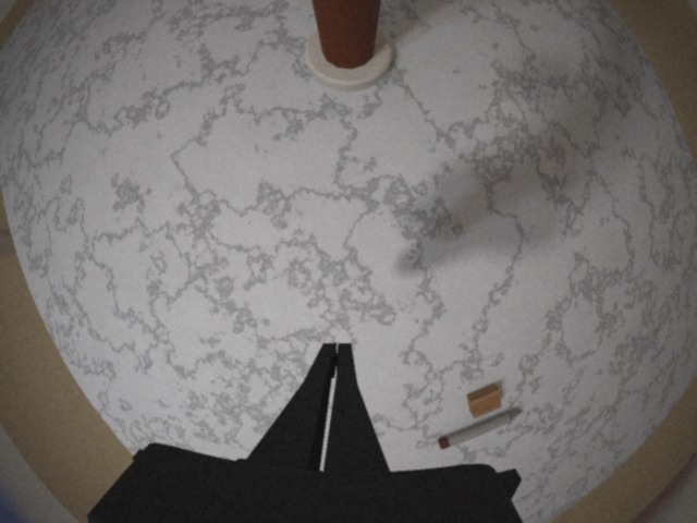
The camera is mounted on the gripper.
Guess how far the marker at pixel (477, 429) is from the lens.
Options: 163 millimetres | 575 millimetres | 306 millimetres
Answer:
306 millimetres
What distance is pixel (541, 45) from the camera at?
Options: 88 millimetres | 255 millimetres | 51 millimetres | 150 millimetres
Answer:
255 millimetres
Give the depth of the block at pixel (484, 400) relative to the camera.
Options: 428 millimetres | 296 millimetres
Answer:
296 millimetres
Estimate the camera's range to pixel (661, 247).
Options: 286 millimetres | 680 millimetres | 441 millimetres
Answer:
286 millimetres
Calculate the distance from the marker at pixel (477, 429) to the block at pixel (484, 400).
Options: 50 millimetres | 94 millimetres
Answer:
50 millimetres
